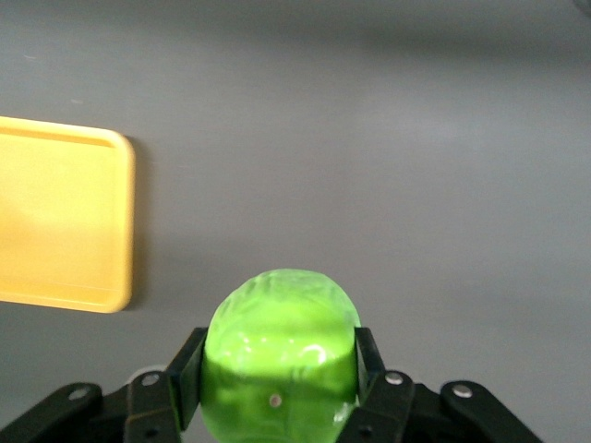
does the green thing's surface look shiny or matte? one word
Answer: shiny
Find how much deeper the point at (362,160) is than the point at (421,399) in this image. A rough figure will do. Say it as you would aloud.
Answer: three hundred ninety-two millimetres
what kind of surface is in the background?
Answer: a plain grey surface
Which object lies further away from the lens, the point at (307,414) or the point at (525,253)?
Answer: the point at (525,253)
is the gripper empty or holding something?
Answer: holding something
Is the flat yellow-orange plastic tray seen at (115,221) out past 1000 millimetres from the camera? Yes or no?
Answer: no
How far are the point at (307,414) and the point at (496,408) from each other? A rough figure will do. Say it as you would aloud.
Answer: sixty-eight millimetres
